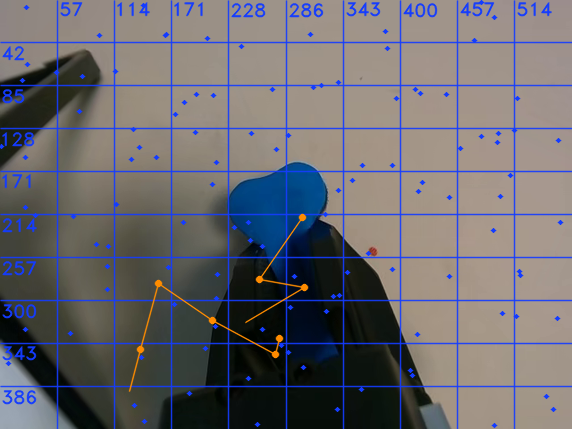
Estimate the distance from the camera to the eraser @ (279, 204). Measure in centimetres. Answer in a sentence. I'd estimate 12.6 centimetres.
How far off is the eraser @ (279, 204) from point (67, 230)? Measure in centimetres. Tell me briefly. Just about 10.2 centimetres.
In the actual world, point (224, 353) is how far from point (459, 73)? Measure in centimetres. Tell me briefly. About 16.5 centimetres apart.
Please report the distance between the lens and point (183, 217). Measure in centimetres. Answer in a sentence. Point (183, 217) sits about 15.9 centimetres away.
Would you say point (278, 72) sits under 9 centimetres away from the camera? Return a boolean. False
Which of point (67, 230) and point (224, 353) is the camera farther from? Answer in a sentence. Point (67, 230) is the more distant one.
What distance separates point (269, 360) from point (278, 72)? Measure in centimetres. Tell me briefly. 13.0 centimetres
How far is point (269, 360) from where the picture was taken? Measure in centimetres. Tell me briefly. 9.1 centimetres or so.
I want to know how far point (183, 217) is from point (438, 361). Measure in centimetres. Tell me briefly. Just about 12.8 centimetres.
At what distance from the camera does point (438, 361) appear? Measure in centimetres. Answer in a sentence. That's 15.1 centimetres.
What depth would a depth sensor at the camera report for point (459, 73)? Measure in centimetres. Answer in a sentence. The depth is 16.8 centimetres.
